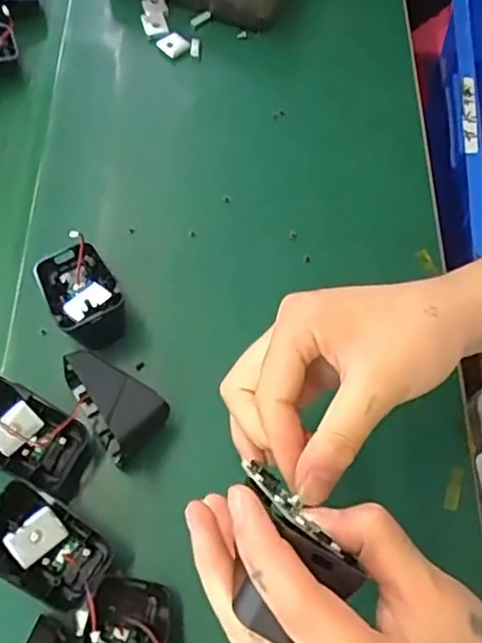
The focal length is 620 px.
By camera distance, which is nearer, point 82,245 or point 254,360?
point 254,360

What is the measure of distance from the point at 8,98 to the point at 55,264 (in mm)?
199

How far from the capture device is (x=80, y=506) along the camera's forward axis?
0.381m

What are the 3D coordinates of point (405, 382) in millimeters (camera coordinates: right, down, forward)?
(71, 26, 263)

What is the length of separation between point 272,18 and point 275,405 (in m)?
0.365

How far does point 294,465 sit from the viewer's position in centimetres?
26.5

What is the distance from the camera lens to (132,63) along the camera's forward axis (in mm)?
508

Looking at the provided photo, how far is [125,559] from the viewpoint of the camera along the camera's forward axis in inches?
14.37

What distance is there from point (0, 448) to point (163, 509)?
0.102 meters

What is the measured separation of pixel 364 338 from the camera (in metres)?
0.264

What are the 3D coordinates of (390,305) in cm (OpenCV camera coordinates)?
(6.7, -0.7, 27.2)

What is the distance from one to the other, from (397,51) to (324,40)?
0.060 m

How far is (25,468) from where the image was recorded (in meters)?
0.371

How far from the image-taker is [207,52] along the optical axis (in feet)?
1.667

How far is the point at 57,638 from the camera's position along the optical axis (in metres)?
0.320

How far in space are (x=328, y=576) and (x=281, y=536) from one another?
0.025 meters

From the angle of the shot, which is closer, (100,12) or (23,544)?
(23,544)

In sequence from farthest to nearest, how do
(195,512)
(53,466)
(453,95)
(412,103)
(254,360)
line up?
1. (453,95)
2. (412,103)
3. (53,466)
4. (254,360)
5. (195,512)

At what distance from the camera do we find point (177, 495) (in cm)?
37.2

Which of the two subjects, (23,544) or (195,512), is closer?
(195,512)

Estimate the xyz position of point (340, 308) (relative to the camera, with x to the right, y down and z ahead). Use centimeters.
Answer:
(4.4, -0.6, 27.1)

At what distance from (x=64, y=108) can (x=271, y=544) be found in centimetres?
40.6

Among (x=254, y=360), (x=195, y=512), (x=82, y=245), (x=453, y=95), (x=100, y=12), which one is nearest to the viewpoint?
(x=195, y=512)
